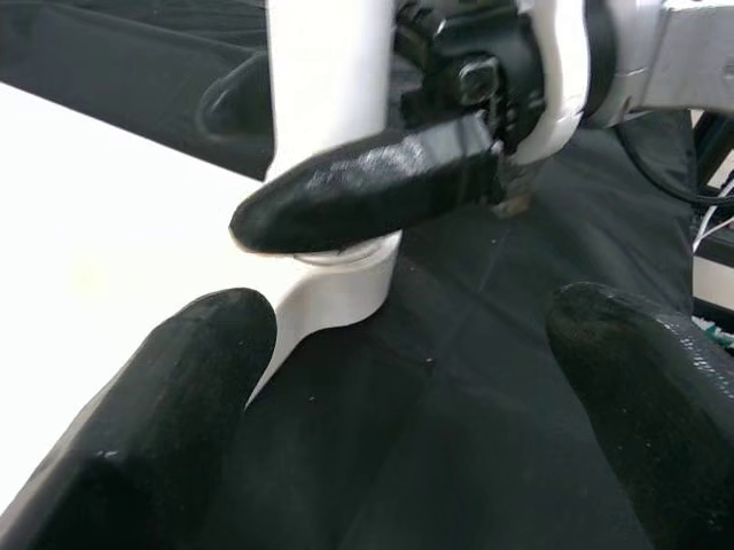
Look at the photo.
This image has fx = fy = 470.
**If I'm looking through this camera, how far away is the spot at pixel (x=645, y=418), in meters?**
0.069 meters.

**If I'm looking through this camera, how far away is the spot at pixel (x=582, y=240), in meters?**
0.257 meters.

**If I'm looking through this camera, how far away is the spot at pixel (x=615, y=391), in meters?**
0.077 meters.

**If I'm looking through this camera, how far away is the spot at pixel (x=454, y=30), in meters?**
0.136 meters.

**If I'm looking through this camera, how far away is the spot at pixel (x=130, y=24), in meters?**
0.384 meters.

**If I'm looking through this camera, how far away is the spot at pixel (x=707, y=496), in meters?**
0.057 meters.

